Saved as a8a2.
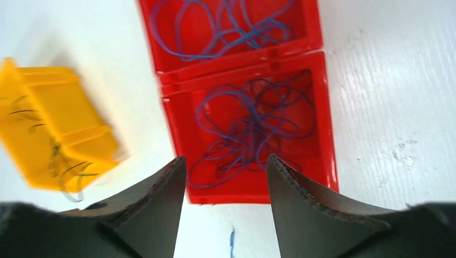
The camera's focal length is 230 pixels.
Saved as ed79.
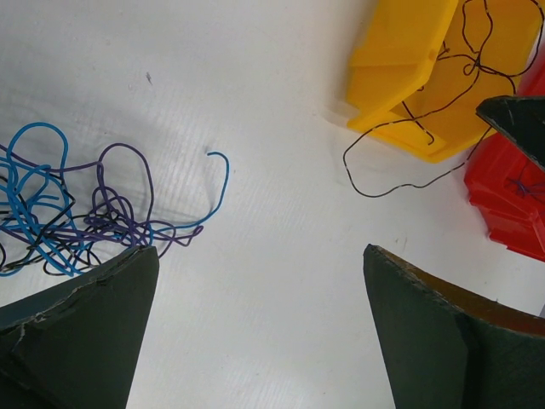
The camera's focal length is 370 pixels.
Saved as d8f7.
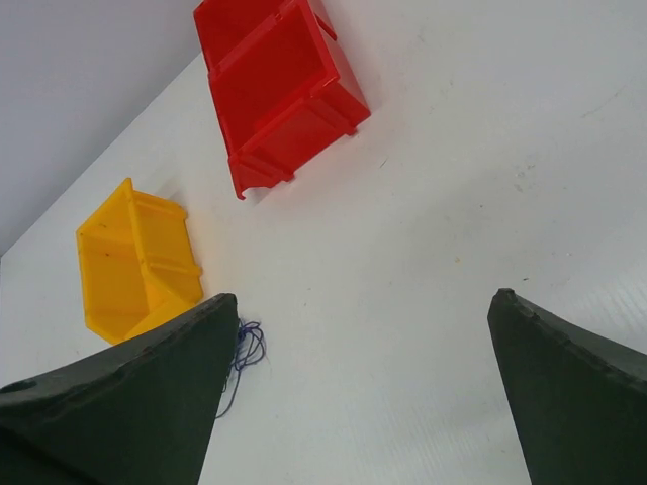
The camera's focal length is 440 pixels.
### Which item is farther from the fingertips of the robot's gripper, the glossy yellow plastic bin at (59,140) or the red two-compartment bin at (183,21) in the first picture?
The glossy yellow plastic bin

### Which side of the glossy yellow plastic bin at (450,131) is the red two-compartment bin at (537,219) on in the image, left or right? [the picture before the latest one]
Right

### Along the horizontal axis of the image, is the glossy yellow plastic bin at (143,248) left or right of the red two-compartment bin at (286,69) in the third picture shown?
Left

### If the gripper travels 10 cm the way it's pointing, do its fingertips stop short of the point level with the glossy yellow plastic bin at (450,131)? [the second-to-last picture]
Yes

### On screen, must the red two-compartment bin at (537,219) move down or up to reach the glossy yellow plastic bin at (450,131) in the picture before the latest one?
Up

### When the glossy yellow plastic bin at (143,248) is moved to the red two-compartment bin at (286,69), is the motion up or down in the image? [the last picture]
Up

